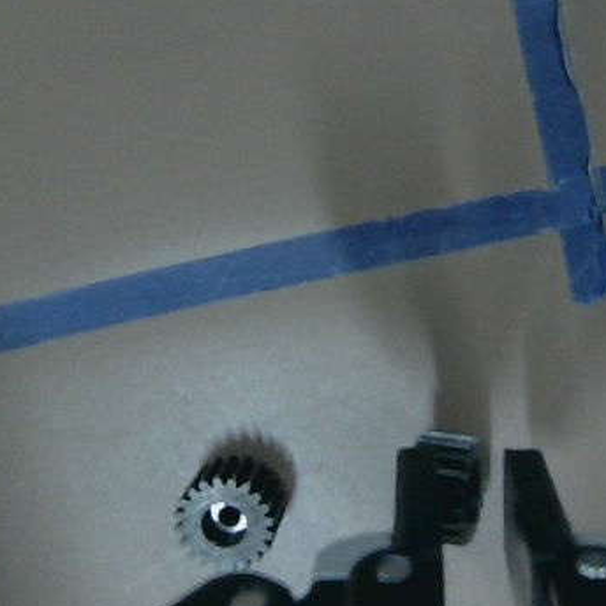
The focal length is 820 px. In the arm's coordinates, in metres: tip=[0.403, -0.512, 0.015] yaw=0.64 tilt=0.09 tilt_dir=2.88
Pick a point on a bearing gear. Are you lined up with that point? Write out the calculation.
Bearing gear: pixel (231, 513)
Spot straight below the gripper: (469, 501)
Offset right in the image ≈ -0.052 m
Offset up in the image ≈ -0.008 m
Image right, in the arm's axes = (cos(yaw), sin(yaw)) = (cos(0.64), sin(0.64)) = (0.802, 0.597)
Image up, in the arm's axes = (-sin(yaw), cos(yaw)) = (-0.597, 0.802)
Move = offset right × image right + offset up × image up = -0.052 × (0.802, 0.597) + (-0.008) × (-0.597, 0.802) = (-0.037, -0.037) m
Target = tip + move = (0.403, -0.512) + (-0.037, -0.037) = (0.366, -0.549) m
Distance to move = √((-0.037)² + (-0.037)²) = 0.052 m
Lined up (within 0.02 m)? 0.052 ≥ 0.02, so no
